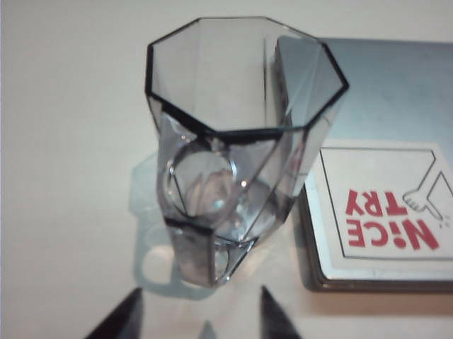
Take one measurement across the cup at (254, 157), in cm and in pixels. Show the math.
Real span: about 12.0 cm
Opposite edges: (238, 17), (264, 238)
Span in the image = sqrt((264 - 238)^2 + (238 - 17)^2) = 223 px
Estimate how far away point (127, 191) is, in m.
0.21
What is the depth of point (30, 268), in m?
0.17
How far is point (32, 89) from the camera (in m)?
0.27
